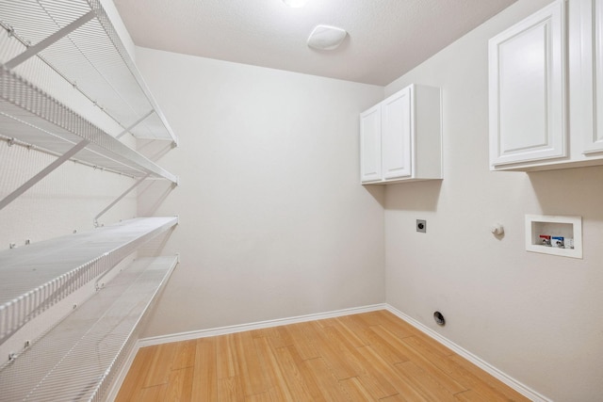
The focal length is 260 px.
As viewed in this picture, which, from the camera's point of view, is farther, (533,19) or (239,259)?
(239,259)

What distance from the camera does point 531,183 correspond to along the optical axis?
5.15ft

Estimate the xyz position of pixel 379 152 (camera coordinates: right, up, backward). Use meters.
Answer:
(0.75, 0.47, -2.50)

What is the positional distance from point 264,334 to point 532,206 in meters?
2.23

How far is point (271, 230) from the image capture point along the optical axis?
99.0 inches

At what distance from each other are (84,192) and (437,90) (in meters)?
2.57

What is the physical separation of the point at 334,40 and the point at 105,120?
5.60 ft

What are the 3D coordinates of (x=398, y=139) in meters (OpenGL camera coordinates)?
(0.84, 0.53, -2.26)

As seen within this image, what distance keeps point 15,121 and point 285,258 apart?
2.10m

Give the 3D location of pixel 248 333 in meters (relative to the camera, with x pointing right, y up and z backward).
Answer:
(-0.48, -1.21, -2.36)

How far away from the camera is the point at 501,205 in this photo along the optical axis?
5.71ft

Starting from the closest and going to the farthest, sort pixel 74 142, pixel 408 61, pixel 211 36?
pixel 74 142
pixel 211 36
pixel 408 61

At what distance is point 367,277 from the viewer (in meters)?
2.84

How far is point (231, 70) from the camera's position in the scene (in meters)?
2.40

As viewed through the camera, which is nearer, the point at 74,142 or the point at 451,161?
the point at 74,142

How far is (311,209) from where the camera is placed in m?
2.64

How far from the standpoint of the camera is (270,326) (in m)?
2.48

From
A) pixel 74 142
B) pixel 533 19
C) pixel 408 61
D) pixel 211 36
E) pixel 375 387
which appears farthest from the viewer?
pixel 408 61

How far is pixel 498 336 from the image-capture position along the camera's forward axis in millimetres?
1755

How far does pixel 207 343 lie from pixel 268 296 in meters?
0.64

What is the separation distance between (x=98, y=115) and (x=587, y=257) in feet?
9.05

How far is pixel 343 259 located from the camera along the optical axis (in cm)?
275
